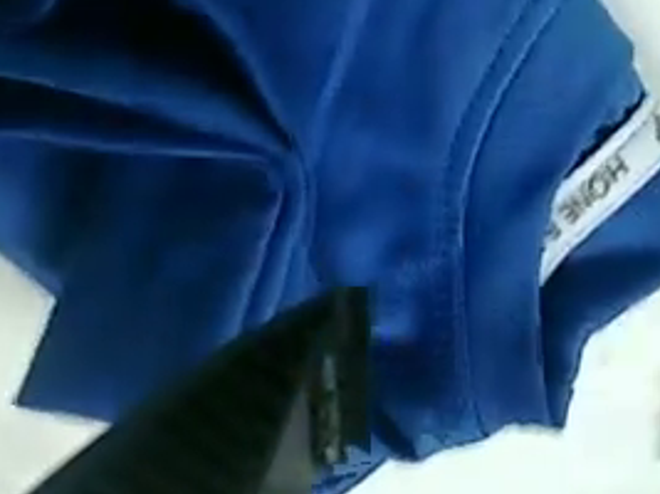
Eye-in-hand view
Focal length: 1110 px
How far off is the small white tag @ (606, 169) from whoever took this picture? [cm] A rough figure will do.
about 19 cm
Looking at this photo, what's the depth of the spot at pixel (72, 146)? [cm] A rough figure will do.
about 19 cm
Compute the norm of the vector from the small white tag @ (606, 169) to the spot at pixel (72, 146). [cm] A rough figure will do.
about 9 cm
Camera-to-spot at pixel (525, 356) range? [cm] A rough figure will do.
about 19 cm
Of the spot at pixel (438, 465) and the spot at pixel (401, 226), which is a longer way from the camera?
the spot at pixel (438, 465)
